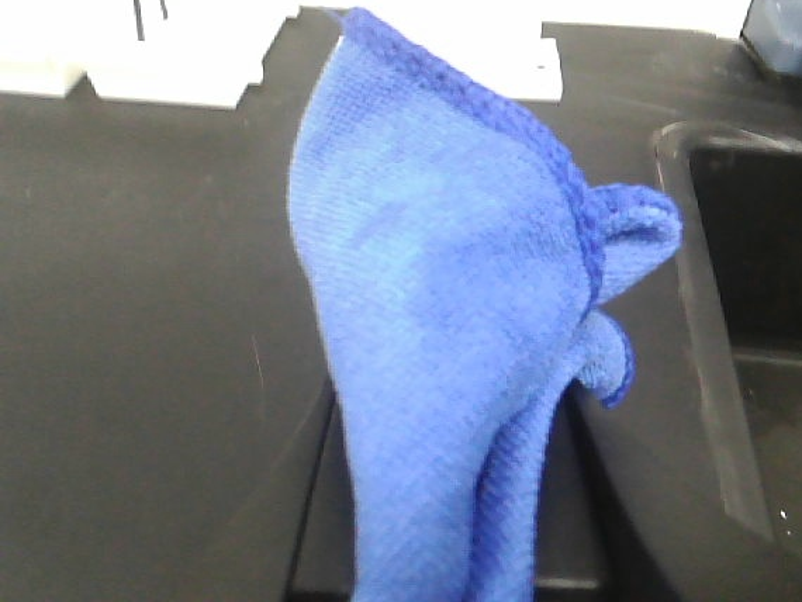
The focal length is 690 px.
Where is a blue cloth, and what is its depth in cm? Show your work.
Pixel: (460, 251)
Edge pixels: (356, 520), (524, 110)
Size in pixels = sqrt((524 - 356)^2 + (520 - 110)^2) = 443 px
Actual size: about 6.4 cm
Depth = focal length * actual size / size in pixels = 690 * 6.4 / 443 = 10.0 cm
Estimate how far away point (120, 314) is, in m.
0.454
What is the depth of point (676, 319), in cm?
45.6
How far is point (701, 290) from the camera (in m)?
0.477
